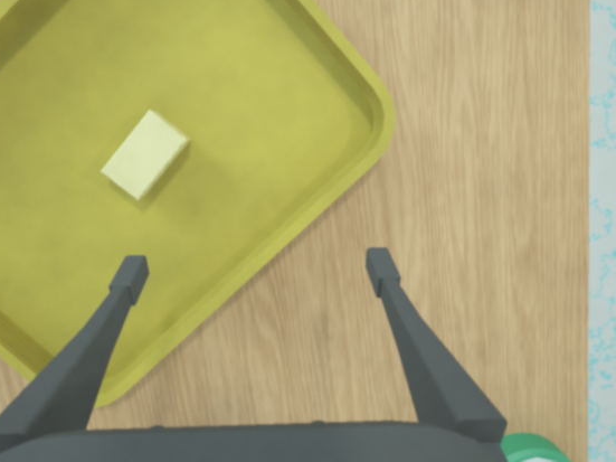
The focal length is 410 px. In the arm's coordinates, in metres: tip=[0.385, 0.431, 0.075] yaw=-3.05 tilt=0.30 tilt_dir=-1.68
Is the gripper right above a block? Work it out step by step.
Block: at (145, 154)
Where the gripper would land: (254, 211)
Gap right in the picture ≈ -0.066 m
Gap up in the picture ≈ 0.043 m
Picture right, in the arm's axes = (cos(yaw), sin(yaw)) = (cos(-3.05), sin(-3.05)) = (-0.996, -0.091)
Picture up, in the arm's axes = (-sin(yaw), cos(yaw)) = (0.091, -0.996)
Move = gap right · picture right + gap up · picture up = -0.066 · (-0.996, -0.091) + 0.043 · (0.091, -0.996) = (0.070, -0.037) m
New position = tip + move = (0.385, 0.431) + (0.070, -0.037) = (0.455, 0.394) m
Length of the move = √(0.070² + (-0.037)²) = 0.079 m
Lined up (within 0.02 m)? 0.079 ≥ 0.02, so no
